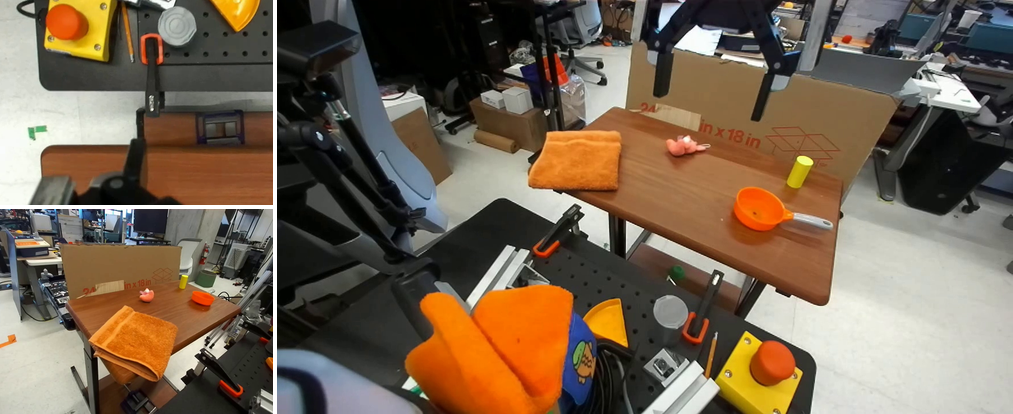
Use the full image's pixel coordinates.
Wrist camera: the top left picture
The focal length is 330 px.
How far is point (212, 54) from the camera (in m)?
0.433
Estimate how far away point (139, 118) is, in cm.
112.9
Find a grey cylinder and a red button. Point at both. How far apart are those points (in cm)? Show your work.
Grey cylinder: pixel (176, 26), depth ≈ 37.0 cm
Red button: pixel (66, 21), depth ≈ 34.4 cm
Offset across the image ≈ 11.4 cm
Depth offset = 37.0 − 34.4 = 2.6 cm
Straight-line distance = √(offset across the image² + depth offset²) = √(11.4² + 2.6²) = 11.7 cm
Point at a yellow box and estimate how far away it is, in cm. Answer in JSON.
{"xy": [95, 26], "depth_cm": 38.4}
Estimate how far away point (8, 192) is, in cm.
123.6
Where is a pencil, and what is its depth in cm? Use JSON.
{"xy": [127, 33], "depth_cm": 43.2}
